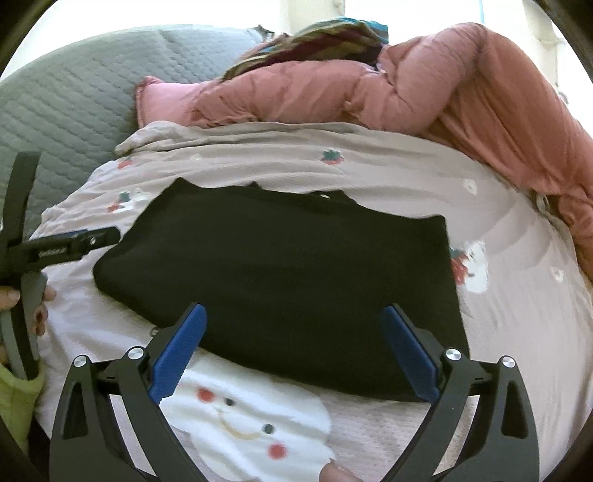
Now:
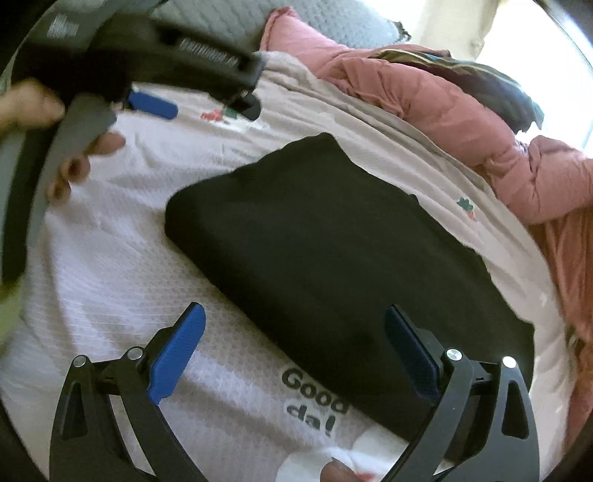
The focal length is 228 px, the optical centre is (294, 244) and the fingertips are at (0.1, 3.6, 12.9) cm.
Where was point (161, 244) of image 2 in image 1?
[100, 297]
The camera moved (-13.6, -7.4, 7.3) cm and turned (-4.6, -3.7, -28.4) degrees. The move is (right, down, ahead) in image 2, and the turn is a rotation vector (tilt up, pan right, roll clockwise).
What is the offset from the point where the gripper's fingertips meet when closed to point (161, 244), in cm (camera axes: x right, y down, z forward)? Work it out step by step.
In image 1: (100, 297)
Lens distortion: too large to triangulate
Depth ~ 13.9 cm
Right of the camera ~ -9.3 cm
Down from the camera ~ 0.1 cm
From the fingertips = (right, down, depth) - fingertips = (-9.3, 0.1, 13.9) - (0.1, 3.6, 12.9) = (-9.4, -3.5, 1.0) cm
Is that point where the fingertips would close? no
